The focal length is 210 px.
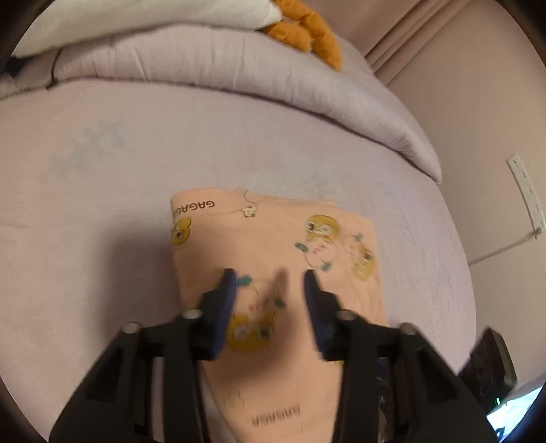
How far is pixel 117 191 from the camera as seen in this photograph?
128mm

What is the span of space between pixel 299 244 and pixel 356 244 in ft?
0.188

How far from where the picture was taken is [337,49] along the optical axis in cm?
37.2

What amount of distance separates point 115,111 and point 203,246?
18.4 cm

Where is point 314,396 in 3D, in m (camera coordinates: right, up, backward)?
(0.030, -0.129, -0.114)

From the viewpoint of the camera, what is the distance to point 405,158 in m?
0.481

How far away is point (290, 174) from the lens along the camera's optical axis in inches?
8.82

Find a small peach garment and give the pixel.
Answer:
(273, 258)

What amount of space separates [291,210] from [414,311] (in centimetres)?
24.0

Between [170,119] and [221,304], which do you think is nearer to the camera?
[221,304]

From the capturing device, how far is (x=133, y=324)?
6.4cm

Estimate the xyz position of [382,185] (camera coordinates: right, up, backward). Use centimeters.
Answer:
(18.6, 6.3, -32.4)

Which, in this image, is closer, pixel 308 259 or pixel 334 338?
pixel 334 338

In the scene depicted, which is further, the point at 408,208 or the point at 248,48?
the point at 408,208

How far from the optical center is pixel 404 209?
0.336 metres

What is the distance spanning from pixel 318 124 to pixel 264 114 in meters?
0.101

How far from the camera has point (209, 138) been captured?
0.193m

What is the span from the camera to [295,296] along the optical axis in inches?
5.46

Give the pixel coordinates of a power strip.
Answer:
[526,197]
